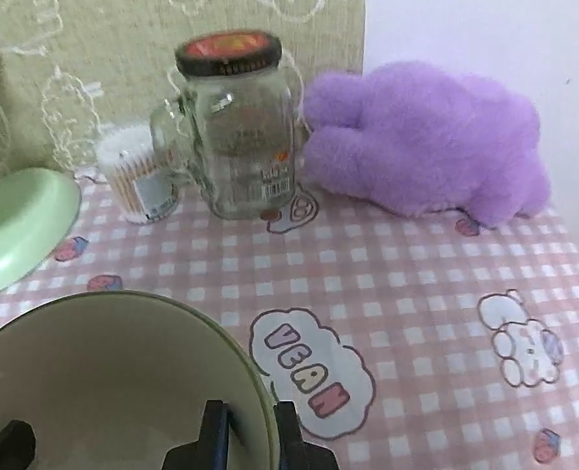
- Straight-line distance, the spot at [504, 63] to the spot at [491, 67] (cm)?
- 1.6 cm.
- Straight-line distance, the spot at [363, 400] to the spot at [541, 458]?
Options: 12.8 cm | 18.4 cm
- 12.8 cm
- Straight-line distance, the spot at [17, 100] to the spot at [536, 388]?
Options: 52.5 cm | 97.1 cm
- 52.5 cm
- Given the spot at [503, 51] and the spot at [363, 400], return the one closer to the camera.
Options: the spot at [503, 51] | the spot at [363, 400]
- the spot at [363, 400]
- How much distance separates the camera from the spot at [17, 100]?
Options: 33.4 cm | 47.4 cm
- 33.4 cm
